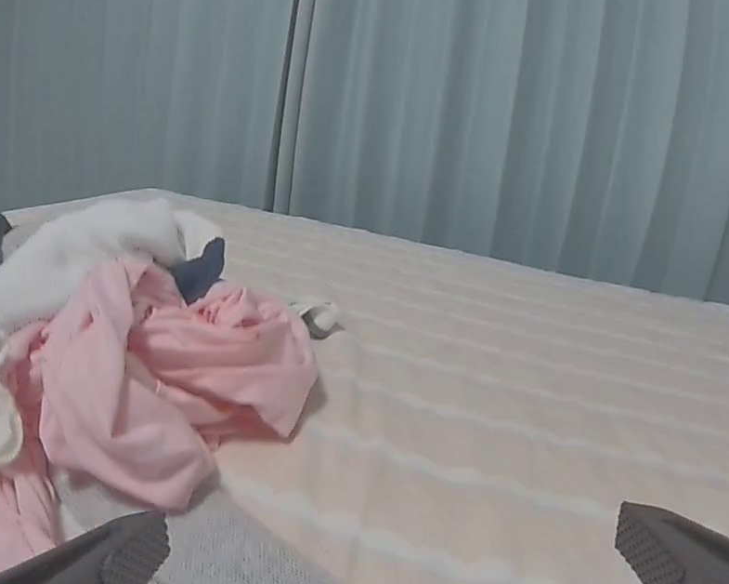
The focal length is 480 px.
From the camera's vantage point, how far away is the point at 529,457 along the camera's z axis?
32.6 centimetres

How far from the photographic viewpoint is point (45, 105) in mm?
1640

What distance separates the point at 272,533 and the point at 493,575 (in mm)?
115

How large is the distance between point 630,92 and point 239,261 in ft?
3.360

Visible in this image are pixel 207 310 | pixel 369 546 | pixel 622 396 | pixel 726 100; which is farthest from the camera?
pixel 726 100

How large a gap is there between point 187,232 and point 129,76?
1.415 m

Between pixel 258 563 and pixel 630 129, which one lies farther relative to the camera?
pixel 630 129

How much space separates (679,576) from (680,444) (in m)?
0.365

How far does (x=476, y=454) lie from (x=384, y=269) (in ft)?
1.529

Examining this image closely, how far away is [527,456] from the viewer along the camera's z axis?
1.076 feet

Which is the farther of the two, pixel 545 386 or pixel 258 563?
pixel 545 386

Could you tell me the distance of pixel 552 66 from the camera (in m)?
1.087

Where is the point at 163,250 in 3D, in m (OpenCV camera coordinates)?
(-0.168, -0.034, 0.387)

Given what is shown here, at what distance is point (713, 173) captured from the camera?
103.4cm

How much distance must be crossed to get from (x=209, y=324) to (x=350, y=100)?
111.4cm

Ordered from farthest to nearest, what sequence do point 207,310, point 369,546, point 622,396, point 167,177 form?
point 167,177 → point 622,396 → point 207,310 → point 369,546

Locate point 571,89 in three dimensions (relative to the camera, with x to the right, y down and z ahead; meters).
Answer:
(0.517, -0.508, 1.086)

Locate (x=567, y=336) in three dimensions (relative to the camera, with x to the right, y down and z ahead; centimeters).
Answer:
(25.7, 5.7, 57.7)

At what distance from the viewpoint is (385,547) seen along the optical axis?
0.236 metres

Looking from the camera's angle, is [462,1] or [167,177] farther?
[167,177]

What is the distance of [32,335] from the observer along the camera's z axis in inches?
10.03

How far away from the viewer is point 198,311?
305 mm

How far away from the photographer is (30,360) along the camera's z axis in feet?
0.773
